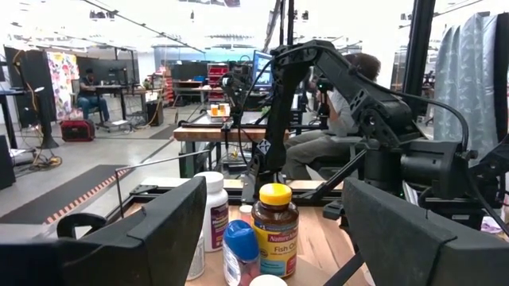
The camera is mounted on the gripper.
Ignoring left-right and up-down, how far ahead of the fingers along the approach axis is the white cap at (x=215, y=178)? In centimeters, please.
29.8 centimeters

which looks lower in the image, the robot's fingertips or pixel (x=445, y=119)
the robot's fingertips

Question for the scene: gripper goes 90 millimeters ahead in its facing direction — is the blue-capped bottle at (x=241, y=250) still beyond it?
yes

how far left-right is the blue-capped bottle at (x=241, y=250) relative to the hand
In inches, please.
1.2 inches left

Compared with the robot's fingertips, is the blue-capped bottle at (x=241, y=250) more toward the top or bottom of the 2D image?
bottom

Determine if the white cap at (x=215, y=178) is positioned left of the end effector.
yes

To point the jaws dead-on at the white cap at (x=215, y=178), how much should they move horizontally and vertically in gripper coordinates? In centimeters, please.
8.2 centimeters left, 14.9 centimeters down

